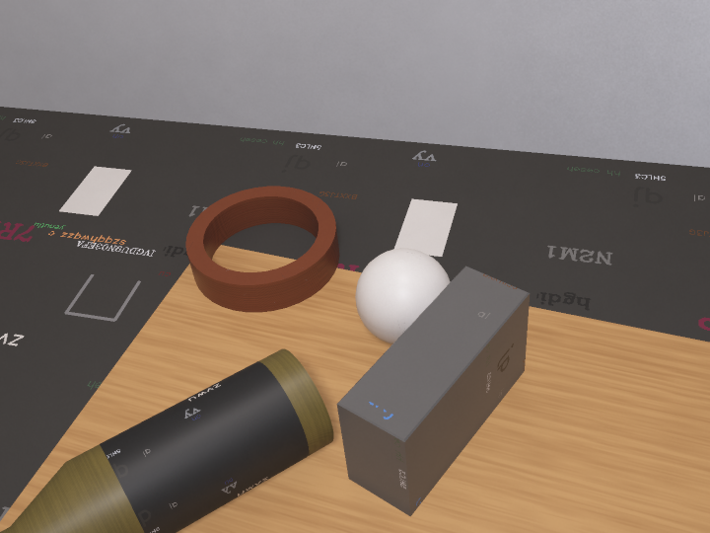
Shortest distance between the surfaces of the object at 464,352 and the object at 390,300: 0.7 centimetres
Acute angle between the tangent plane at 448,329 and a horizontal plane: 0°
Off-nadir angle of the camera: 47°
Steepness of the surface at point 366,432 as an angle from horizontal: 90°
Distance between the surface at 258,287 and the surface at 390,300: 9.5 centimetres
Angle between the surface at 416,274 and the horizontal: 24°
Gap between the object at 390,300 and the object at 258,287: 3.8 centimetres
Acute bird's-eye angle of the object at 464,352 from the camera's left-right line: 52°
